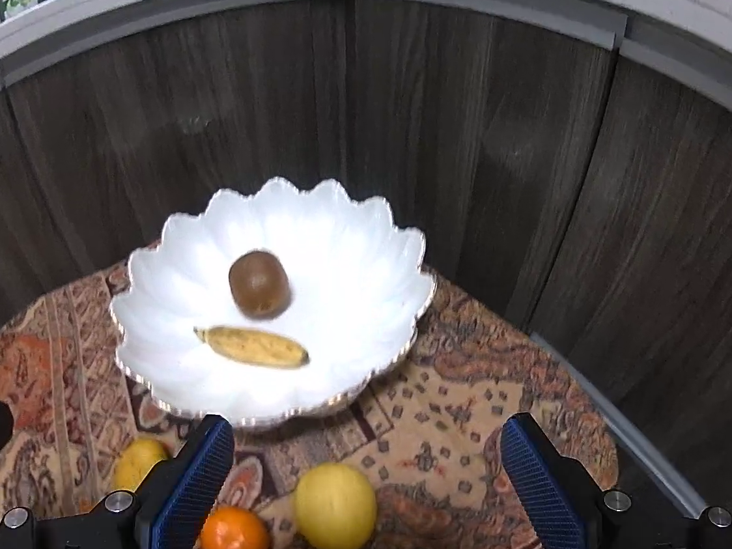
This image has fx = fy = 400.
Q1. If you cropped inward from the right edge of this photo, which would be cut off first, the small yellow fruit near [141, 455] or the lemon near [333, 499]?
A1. the lemon

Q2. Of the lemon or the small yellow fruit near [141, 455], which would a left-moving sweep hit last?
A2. the small yellow fruit

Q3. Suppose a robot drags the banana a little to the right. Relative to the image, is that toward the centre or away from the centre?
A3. toward the centre

